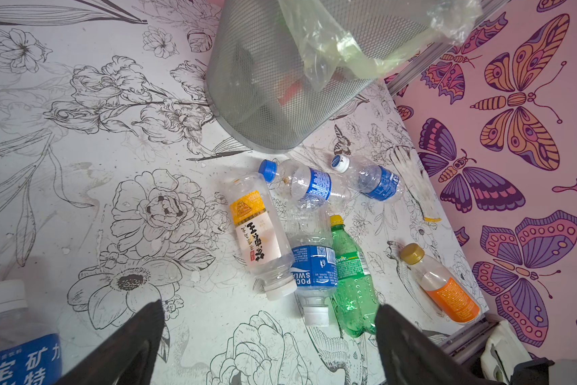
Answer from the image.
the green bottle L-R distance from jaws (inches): right: 5
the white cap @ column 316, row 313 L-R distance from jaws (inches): right: 2
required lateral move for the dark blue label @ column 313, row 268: right
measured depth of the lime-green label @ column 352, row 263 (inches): 13
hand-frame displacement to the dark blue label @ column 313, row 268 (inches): right: 2, down: 5, forward: 6
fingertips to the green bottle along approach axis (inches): 6
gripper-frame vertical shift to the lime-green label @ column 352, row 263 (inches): down: 6
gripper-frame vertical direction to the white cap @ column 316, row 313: down
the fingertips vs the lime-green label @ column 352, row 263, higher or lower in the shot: lower
